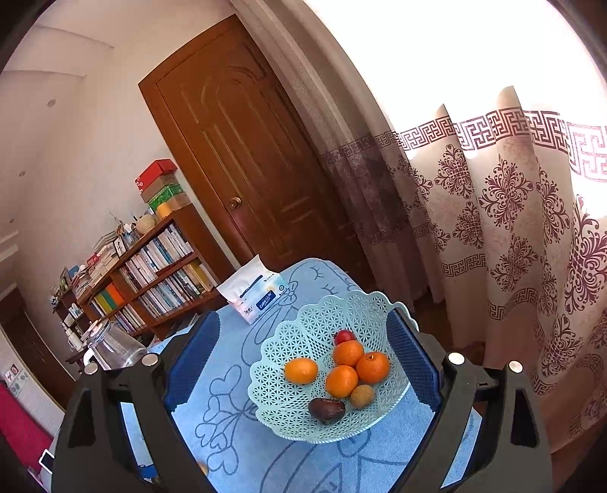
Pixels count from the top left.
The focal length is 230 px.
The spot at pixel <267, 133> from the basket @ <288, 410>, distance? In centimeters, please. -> 131.7
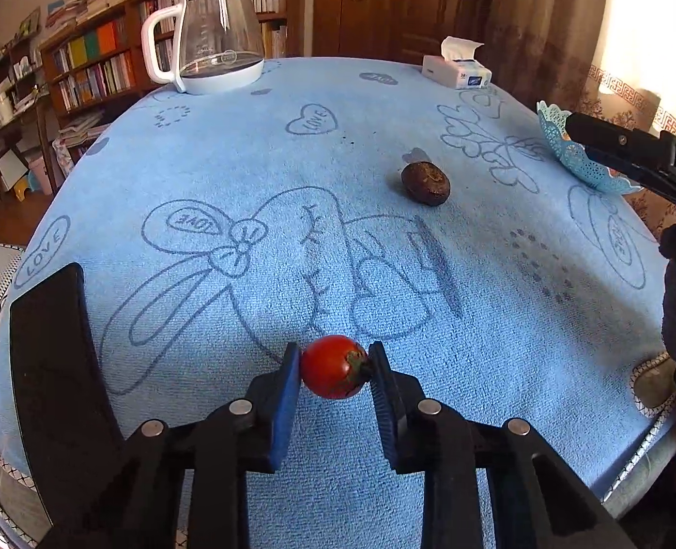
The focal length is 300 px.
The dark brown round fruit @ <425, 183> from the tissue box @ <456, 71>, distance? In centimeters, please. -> 40.1
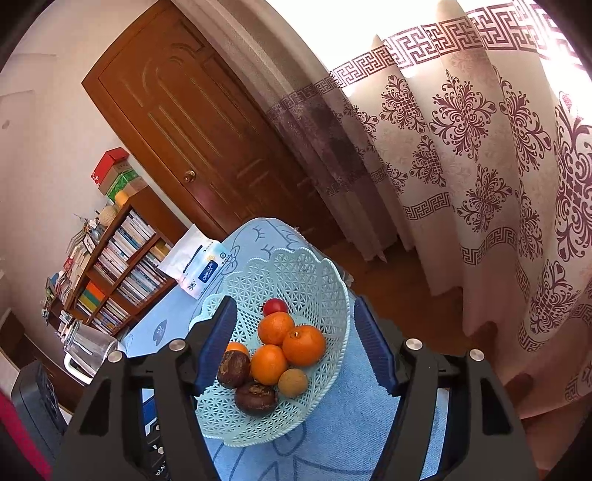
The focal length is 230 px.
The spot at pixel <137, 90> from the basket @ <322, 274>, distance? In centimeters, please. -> 149.6
